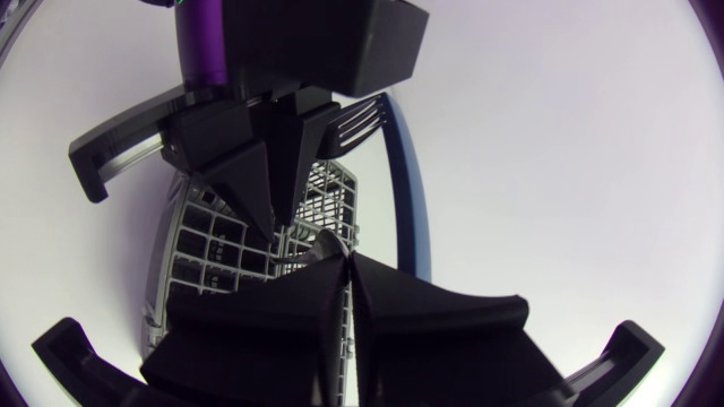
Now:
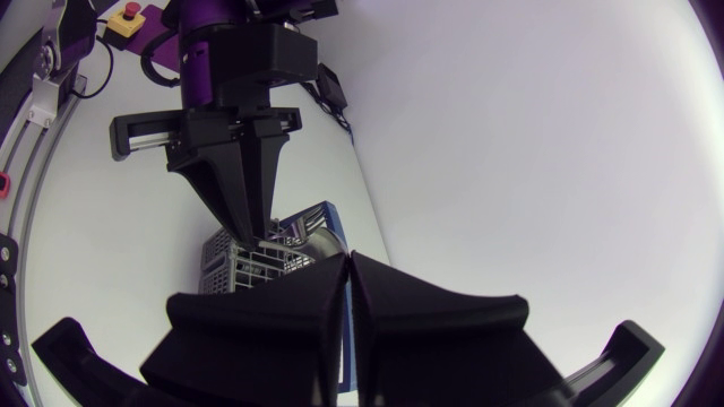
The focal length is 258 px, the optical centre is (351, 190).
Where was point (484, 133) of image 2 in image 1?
[535, 78]
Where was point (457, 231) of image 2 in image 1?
[492, 177]
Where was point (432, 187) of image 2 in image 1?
[470, 121]
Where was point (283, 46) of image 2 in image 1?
moved
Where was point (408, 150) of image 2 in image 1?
[447, 77]
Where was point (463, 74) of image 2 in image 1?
[517, 12]
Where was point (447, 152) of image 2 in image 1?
[491, 87]
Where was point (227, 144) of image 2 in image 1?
moved
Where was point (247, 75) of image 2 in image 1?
moved
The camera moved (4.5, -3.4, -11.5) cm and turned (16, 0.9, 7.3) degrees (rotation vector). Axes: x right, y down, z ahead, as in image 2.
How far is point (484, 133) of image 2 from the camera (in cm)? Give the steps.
Same point in image 1: (535, 78)
Lens distortion: too large to triangulate
Depth by eye ≈ 72.8 cm
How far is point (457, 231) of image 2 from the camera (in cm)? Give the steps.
Same point in image 1: (492, 177)
Lens distortion: too large to triangulate
Depth by eye ≈ 71.4 cm
